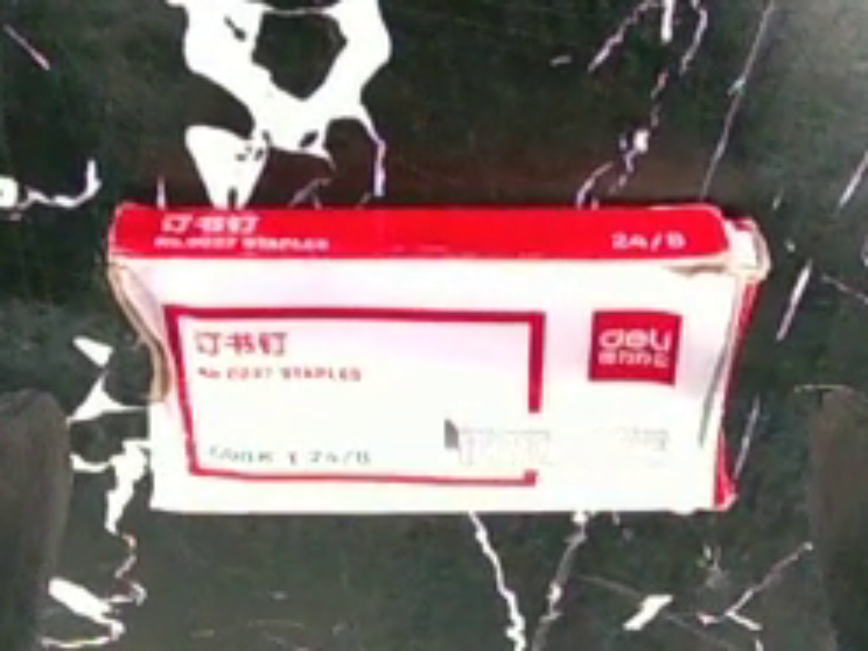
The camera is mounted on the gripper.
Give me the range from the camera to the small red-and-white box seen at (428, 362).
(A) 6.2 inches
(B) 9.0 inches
A
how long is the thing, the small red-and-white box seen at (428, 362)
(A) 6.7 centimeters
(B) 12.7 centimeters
A
